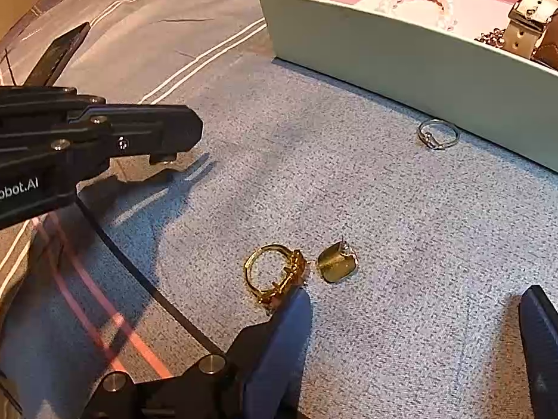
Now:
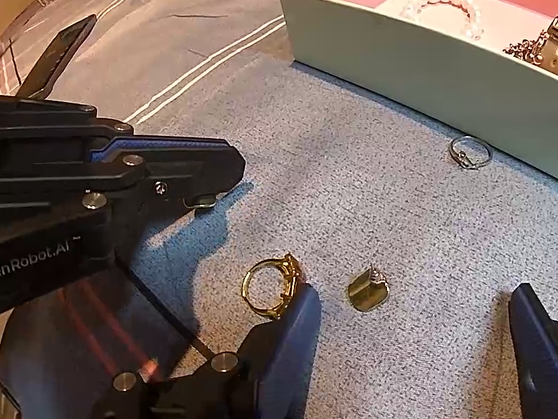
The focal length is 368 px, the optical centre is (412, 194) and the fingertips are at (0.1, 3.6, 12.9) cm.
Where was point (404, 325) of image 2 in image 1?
[371, 295]
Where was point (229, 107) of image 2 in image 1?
[214, 102]
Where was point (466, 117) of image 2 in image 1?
[436, 102]
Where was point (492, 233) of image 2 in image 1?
[456, 208]
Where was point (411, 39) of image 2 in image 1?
[386, 32]
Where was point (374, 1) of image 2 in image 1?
out of view
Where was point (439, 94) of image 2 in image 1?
[411, 82]
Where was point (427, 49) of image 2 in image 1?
[401, 40]
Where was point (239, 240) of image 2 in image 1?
[220, 221]
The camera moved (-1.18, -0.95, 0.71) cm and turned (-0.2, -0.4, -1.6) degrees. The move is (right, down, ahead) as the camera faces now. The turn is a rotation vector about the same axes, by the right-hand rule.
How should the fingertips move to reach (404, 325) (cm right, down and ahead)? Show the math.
Same point in image 1: (371, 295)
Lens distortion: small
With the camera's turn undone = (371, 295) rotated by (0.2, 0.4, 1.6) degrees = (371, 292)
Shift in x = 371 - 404 = -33 px
Pixels from centre = 371 - 412 = -41 px
Depth = (focal length * move right - pixels from centre * move ahead) / shift = (368 * (-1.18) - (-41) * 0.71) / (-33) = (-434.24 - (-29.11)) / (-33) = -405.13 / (-33) = 12.3 cm
Right of the camera ~ -0.3 cm
Down from the camera ~ 4.6 cm
From the fingertips = (right, down, depth) - fingertips = (-0.3, 4.6, 12.3) - (0.1, 3.6, 12.9) = (-0.4, 1.0, -0.6) cm
Between the fingers? yes
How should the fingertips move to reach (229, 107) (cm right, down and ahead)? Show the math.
Same point in image 1: (214, 102)
Lens distortion: too large to triangulate
Depth ~ 17.7 cm
Right of the camera ~ -9.8 cm
Down from the camera ~ -4.7 cm
From the fingertips = (right, down, depth) - fingertips = (-9.8, -4.7, 17.7) - (0.1, 3.6, 12.9) = (-9.9, -8.3, 4.8) cm
Between the fingers? no
